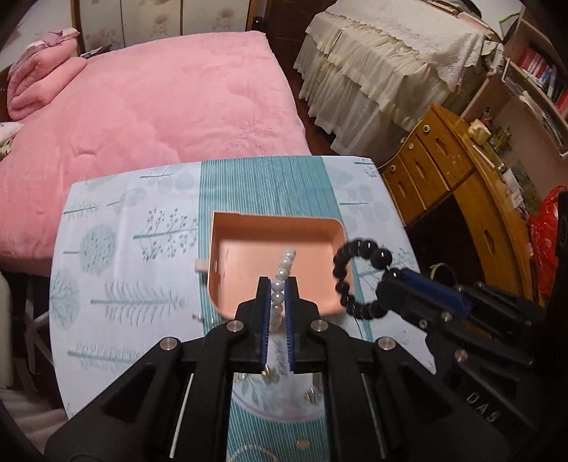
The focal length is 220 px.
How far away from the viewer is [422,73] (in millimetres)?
646

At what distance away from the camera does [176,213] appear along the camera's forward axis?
311 millimetres

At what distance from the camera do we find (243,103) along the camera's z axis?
66.6 centimetres

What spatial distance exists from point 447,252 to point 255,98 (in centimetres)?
110.7

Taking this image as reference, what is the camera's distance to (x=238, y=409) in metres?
0.20

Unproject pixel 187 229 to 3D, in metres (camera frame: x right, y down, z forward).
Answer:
(-0.133, 0.009, 0.302)

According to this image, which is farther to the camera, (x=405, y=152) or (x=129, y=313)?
(x=405, y=152)

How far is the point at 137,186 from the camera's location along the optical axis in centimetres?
32.0

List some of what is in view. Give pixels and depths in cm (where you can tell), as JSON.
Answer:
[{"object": "peach-coloured box", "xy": [249, 235], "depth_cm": 30.8}, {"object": "pink bed", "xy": [149, 124], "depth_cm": 56.6}, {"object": "white pearl bracelet", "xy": [284, 267]}, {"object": "black bracelet", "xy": [355, 277]}]

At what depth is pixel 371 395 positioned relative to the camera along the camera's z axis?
0.05 m

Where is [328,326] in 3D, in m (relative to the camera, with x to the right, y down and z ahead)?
(0.019, 0.039, 0.075)

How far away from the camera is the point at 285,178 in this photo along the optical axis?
377 millimetres

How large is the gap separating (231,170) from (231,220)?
0.397 ft

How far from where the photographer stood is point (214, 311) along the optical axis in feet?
0.84

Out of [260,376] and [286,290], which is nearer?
[286,290]

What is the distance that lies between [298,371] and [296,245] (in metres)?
0.26

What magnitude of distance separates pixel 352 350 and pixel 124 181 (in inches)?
16.40

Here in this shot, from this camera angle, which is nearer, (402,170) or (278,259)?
(278,259)
